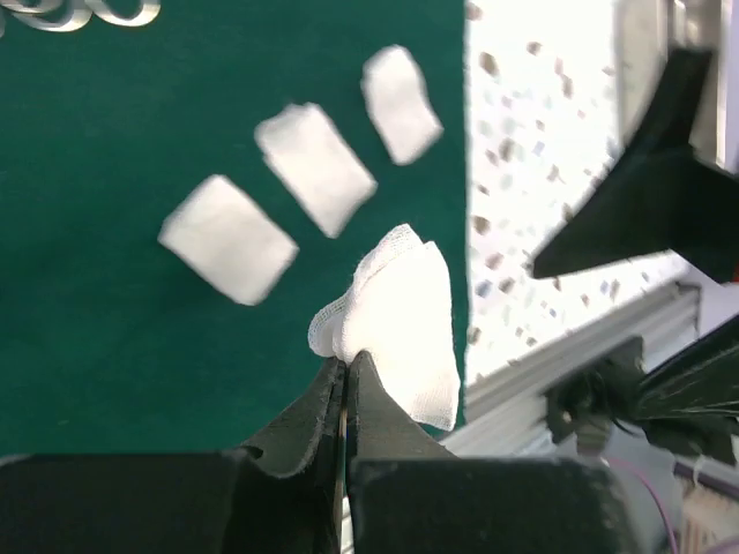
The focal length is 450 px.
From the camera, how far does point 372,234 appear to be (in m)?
0.310

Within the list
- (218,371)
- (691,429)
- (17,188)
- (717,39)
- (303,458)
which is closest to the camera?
(303,458)

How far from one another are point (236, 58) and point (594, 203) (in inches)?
7.87

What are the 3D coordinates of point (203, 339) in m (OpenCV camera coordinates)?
(-0.098, 0.033, 0.253)

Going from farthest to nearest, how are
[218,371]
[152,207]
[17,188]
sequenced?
1. [218,371]
2. [152,207]
3. [17,188]

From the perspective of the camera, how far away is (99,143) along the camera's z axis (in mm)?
210

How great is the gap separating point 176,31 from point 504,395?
391mm

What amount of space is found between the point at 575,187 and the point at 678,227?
241 millimetres

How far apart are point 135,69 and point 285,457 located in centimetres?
21.9

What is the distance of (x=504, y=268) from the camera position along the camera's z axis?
40.8 centimetres

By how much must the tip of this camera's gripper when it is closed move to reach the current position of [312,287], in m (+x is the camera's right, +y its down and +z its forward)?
(-0.033, -0.020, 0.141)

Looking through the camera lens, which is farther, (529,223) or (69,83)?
(529,223)

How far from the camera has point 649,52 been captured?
1.484 feet

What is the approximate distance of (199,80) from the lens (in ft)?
0.757

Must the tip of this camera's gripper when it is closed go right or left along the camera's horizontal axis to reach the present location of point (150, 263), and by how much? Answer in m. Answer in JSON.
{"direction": "left", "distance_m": 0.108}

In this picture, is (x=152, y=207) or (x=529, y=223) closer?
(x=152, y=207)

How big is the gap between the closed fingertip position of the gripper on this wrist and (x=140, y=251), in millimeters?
142

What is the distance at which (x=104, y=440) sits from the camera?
230 mm

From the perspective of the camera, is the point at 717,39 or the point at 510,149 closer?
the point at 510,149

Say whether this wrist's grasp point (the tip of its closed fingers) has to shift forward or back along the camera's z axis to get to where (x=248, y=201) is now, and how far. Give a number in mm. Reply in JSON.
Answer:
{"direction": "forward", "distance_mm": 103}

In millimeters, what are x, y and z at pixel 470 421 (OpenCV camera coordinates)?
(86, 130, 414)

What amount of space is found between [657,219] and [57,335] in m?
0.300

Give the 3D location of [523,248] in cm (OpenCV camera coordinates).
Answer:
(13.7, -3.0, 42.0)

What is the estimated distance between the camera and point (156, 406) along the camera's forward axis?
243 millimetres

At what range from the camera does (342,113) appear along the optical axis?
0.926 feet

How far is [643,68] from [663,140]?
33.5cm

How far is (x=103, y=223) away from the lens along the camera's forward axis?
0.215 meters
